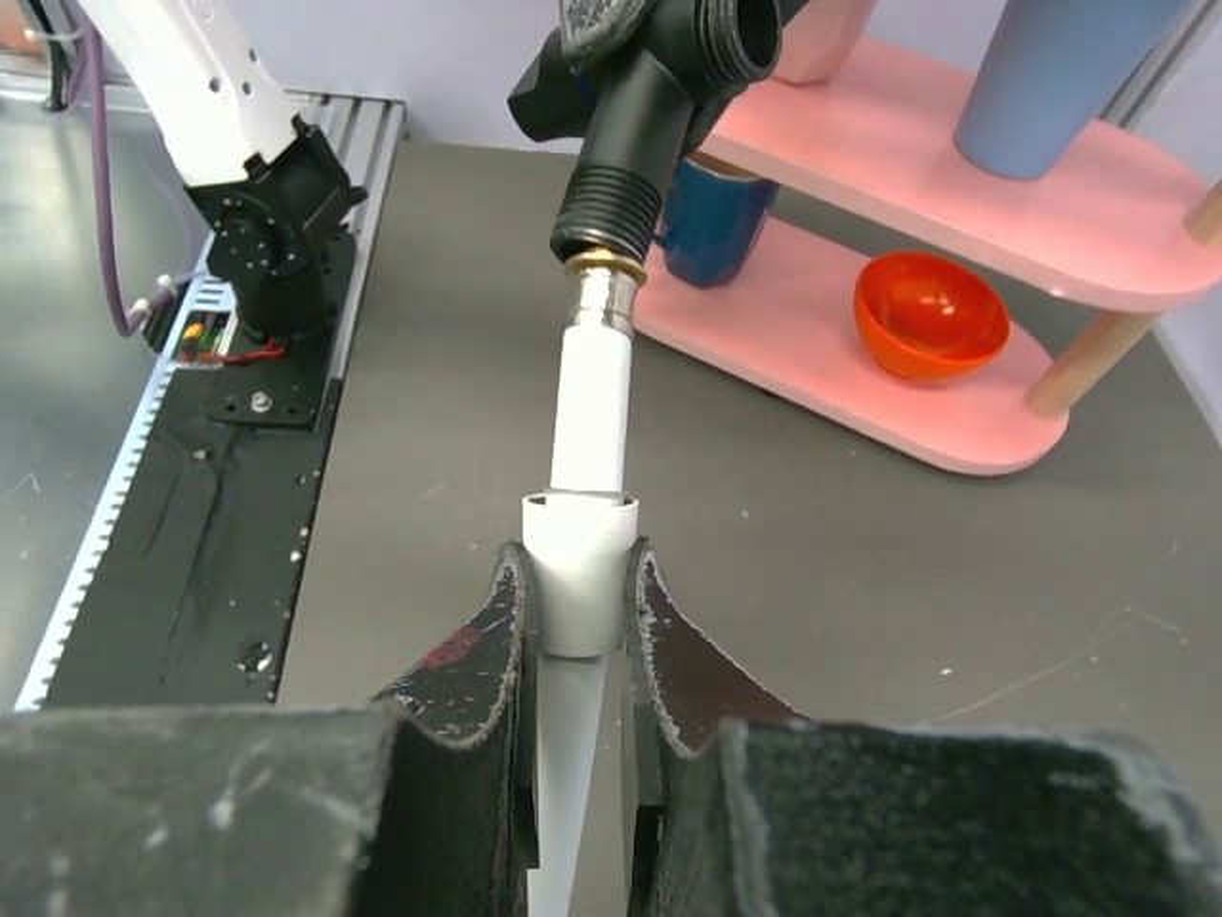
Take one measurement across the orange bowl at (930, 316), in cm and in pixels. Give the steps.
Actual size: about 11.6 cm
Opposite edges: (854, 318), (1009, 318)
Apparent size = 1009 - 854 = 155 px
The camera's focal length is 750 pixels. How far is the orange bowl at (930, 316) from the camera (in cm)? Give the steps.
Distance from the camera = focal length * actual size / apparent size = 750 * 11.6 / 155 = 56.1 cm
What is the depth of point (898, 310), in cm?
56.7
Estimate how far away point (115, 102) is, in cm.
69.5
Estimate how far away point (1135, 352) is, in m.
0.665
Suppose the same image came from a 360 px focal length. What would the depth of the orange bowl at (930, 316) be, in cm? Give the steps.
Distance from the camera = focal length * actual size / apparent size = 360 * 11.6 / 155 = 26.9 cm
